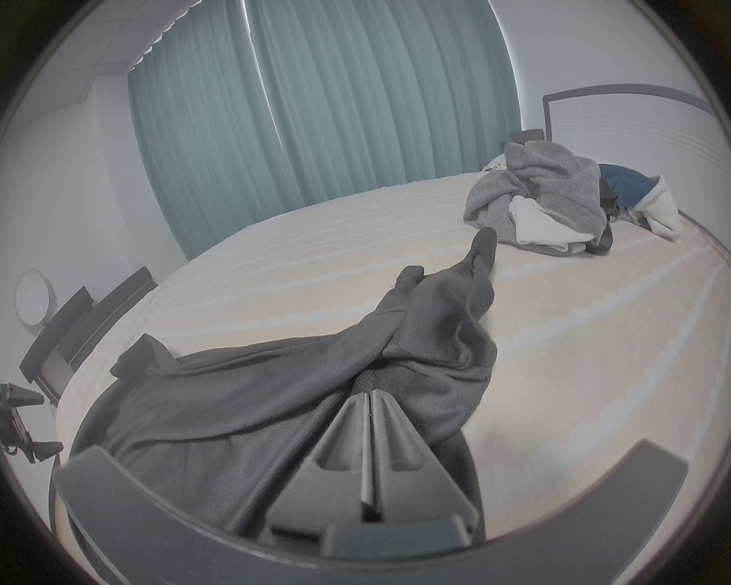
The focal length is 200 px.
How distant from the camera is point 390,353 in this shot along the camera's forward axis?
0.11 m

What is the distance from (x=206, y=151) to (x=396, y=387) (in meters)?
2.07

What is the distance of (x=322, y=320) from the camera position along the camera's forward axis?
7.19 inches

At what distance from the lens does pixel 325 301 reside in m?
0.21

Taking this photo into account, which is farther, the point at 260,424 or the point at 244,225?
the point at 244,225

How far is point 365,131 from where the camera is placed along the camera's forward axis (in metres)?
1.07

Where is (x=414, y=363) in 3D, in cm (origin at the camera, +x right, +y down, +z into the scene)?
(2.7, 3.9, 10.3)

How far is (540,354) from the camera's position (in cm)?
9.9

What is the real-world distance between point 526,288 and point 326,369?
7.11 inches

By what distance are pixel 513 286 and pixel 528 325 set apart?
0.05 metres

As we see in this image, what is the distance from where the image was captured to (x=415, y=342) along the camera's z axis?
0.10 meters

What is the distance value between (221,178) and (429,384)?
1.96m

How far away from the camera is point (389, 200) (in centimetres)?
61.3

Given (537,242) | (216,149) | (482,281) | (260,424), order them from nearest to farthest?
(260,424) < (482,281) < (537,242) < (216,149)

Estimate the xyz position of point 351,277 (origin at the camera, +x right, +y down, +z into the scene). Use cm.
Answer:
(-1.7, -1.9, 23.7)

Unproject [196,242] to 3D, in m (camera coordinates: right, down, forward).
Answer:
(-1.743, -0.518, 1.620)

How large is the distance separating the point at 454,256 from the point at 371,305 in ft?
0.40

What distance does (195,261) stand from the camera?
0.76 metres

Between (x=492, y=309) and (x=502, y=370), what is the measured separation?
5.7 cm

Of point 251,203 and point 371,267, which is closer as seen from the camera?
point 371,267

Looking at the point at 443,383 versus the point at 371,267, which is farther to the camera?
the point at 371,267

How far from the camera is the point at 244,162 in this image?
1203 millimetres

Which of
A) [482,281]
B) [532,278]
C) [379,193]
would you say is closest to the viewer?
[482,281]
